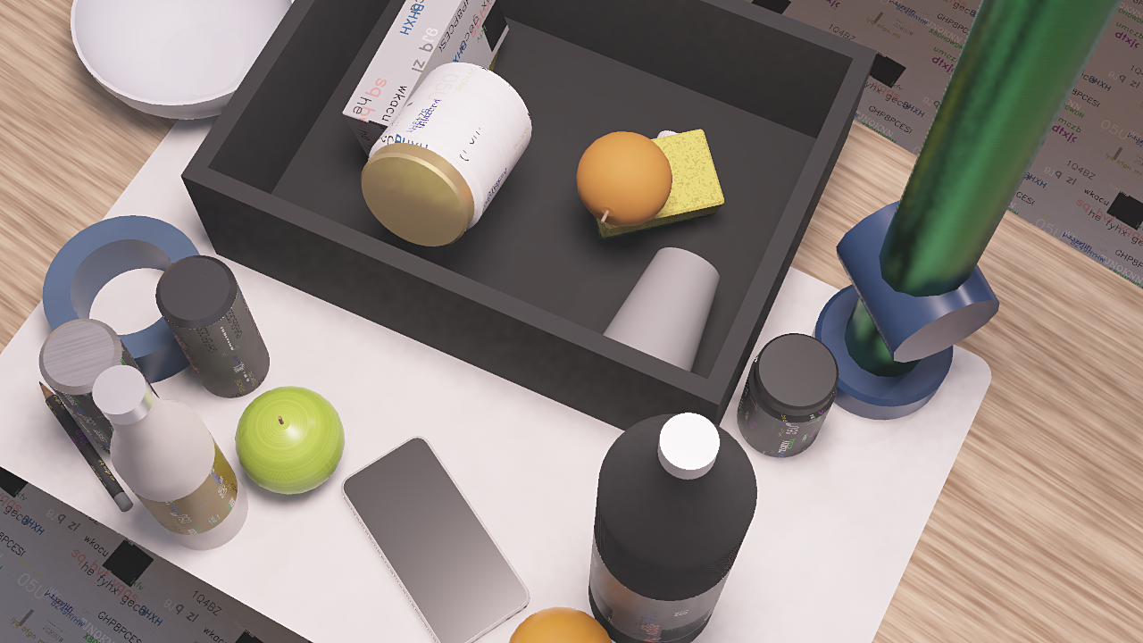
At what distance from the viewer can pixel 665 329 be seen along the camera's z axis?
103.9 centimetres

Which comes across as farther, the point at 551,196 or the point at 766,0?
the point at 766,0

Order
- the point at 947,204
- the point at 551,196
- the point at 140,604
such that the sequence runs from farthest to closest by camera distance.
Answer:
1. the point at 140,604
2. the point at 551,196
3. the point at 947,204

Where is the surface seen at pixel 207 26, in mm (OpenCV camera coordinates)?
(-296, -240, 1217)

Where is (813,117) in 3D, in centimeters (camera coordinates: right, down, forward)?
(18.7, -15.8, 115.9)

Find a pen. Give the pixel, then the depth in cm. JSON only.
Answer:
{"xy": [87, 449], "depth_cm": 106.3}

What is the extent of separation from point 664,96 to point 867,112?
0.986 metres

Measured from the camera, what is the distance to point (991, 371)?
3.634ft

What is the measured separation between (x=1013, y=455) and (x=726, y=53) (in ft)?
1.199

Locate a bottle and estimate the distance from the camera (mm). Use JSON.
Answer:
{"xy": [668, 527], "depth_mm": 788}

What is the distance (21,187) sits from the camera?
1161 millimetres

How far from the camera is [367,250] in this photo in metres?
1.006

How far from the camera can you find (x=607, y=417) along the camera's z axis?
1.074 meters

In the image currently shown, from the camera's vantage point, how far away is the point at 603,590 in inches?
36.88

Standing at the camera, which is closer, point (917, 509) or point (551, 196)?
point (917, 509)

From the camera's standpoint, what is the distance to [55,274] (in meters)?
1.076

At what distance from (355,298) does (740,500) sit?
1.295 feet

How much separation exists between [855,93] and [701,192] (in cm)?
13.2

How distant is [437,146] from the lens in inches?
38.77
